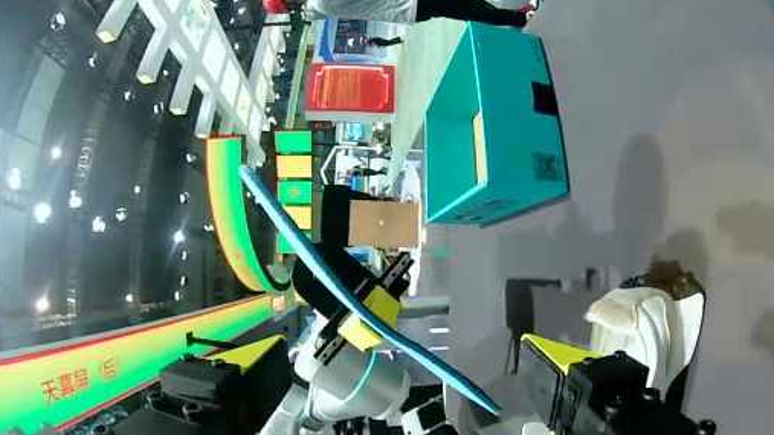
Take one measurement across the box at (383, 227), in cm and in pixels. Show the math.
True size ≈ 74.8 cm
Edges: (383, 248), (385, 202)
Size in pixels = √((385 - 383)² + (248 - 202)²) = 46 px
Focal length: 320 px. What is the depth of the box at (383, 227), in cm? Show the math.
Depth = focal length · true size / size in pixels = 320 · 74.8 / 46 = 520.3 cm
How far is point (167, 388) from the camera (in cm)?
6.2
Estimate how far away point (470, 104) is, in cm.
74.0
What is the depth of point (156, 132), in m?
4.934
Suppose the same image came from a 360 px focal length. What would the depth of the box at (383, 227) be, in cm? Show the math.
Depth = focal length · true size / size in pixels = 360 · 74.8 / 46 = 585.4 cm
